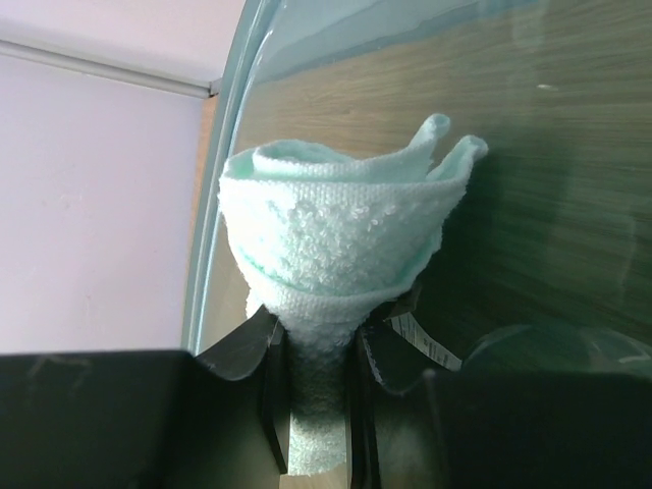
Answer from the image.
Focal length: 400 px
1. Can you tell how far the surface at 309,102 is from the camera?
0.274 meters
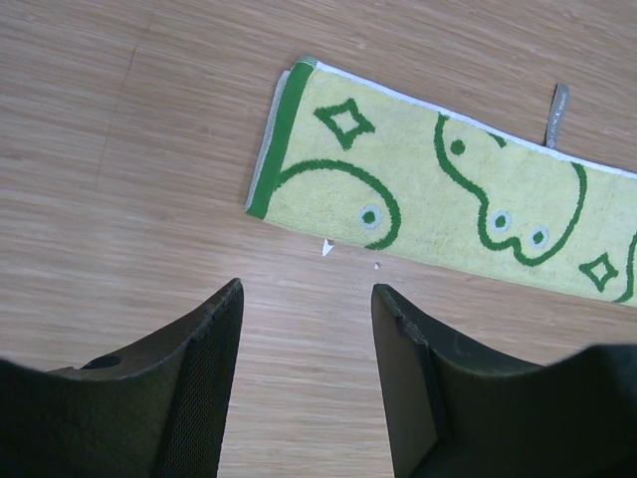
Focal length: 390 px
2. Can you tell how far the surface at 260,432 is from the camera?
0.338 meters
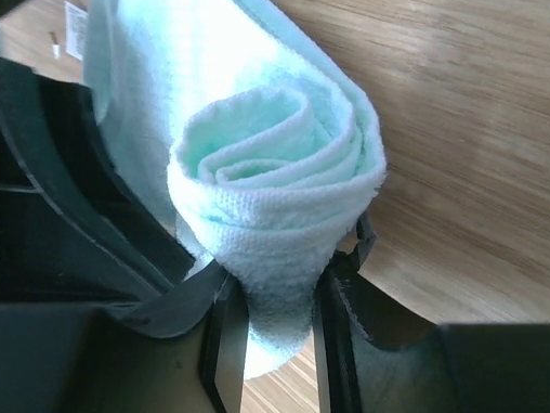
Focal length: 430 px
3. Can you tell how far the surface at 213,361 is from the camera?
0.075 meters
